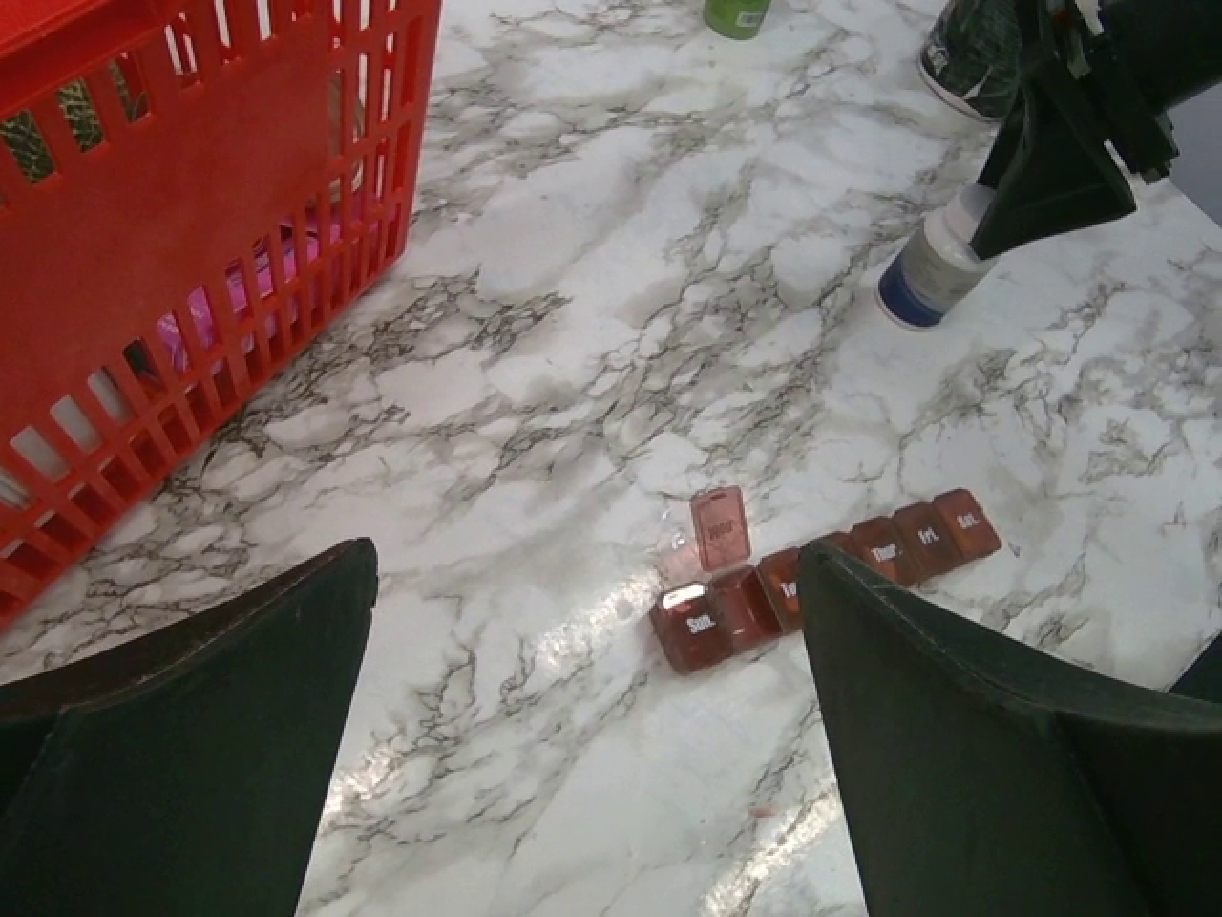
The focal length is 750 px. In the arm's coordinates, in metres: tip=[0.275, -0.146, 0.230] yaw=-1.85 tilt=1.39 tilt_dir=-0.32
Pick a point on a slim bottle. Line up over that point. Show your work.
Slim bottle: at (936, 272)
Where the gripper would land: (509, 740)
Offset right in the image ≈ 0.238 m
Offset up in the image ≈ 0.271 m
Image right, in the arm's axes = (cos(yaw), sin(yaw)) = (cos(-1.85), sin(-1.85)) = (-0.276, -0.961)
Image up, in the arm's axes = (-sin(yaw), cos(yaw)) = (0.961, -0.276)
Move = offset right × image right + offset up × image up = 0.238 × (-0.276, -0.961) + 0.271 × (0.961, -0.276) = (0.195, -0.304) m
Target = tip + move = (0.275, -0.146) + (0.195, -0.304) = (0.470, -0.450) m
Length of the move = √(0.195² + (-0.304)²) = 0.361 m
Lined up before moving (within 0.02 m)? 0.361 ≥ 0.02, so no
